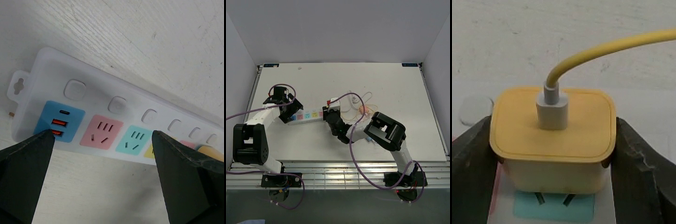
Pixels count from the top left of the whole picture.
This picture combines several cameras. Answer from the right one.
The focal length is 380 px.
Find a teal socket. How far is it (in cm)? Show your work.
Position in the image: (550, 205)
Edge pixels: (514, 206), (594, 209)
Size in the image = √((594 - 514)² + (209 - 206)²) = 80 px
True size ≈ 3.4 cm
Distance = focal length × true size / size in the image = 380 × 3.4 / 80 = 16.1 cm
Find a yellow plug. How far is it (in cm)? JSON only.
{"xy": [552, 139], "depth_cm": 12.2}
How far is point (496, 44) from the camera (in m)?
0.229
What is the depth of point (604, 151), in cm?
12.1
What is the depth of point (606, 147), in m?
0.122
